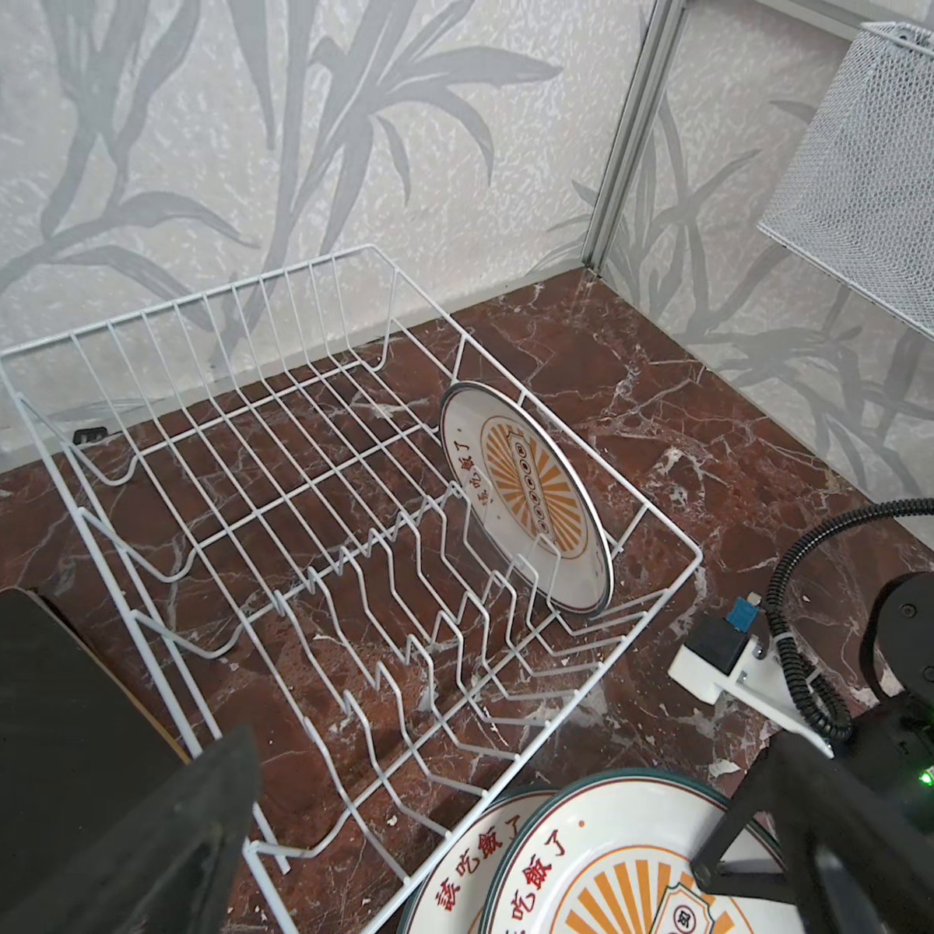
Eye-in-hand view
The round white ceramic plate seen at (594,870), left or right of the fingertips, and how much?
5.5 cm right to line up with the round white ceramic plate seen at (594,870).
Where is the dish rack seen at (329,614) left-right relative to the gripper fingers, and how far?
It comes to 14.7 cm left.
How far does the arm still need to advance before the fingertips are even with the dish rack seen at (329,614)?
27.8 cm forward.
